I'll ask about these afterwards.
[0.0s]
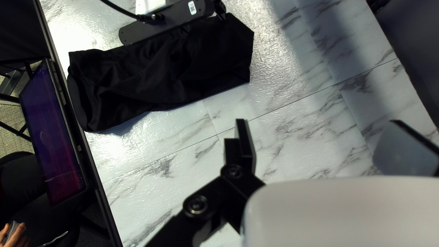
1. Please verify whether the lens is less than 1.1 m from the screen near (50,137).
yes
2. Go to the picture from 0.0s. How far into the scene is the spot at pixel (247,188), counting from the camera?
0.096 m
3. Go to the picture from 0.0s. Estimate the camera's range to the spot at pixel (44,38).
0.647 m
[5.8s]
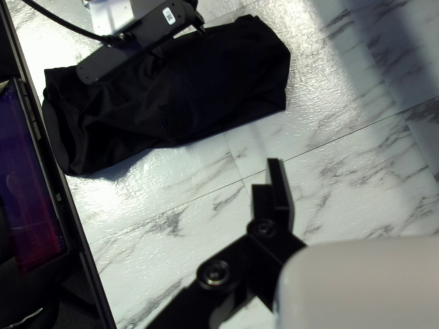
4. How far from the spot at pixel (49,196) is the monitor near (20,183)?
0.074 m
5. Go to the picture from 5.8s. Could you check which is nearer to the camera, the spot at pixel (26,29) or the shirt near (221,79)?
the shirt near (221,79)
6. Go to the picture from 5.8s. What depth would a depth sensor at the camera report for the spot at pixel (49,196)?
0.614 m
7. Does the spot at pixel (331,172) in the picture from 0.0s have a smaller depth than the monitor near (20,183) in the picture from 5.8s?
yes
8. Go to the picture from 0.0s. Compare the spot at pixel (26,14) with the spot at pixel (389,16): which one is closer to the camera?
the spot at pixel (389,16)
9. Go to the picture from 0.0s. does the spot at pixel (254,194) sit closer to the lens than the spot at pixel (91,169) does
yes
